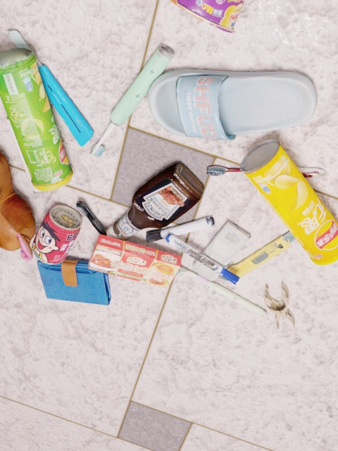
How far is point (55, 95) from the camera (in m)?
0.895
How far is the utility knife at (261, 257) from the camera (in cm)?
99.7
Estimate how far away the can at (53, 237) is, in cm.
103.1
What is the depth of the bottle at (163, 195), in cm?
97.5
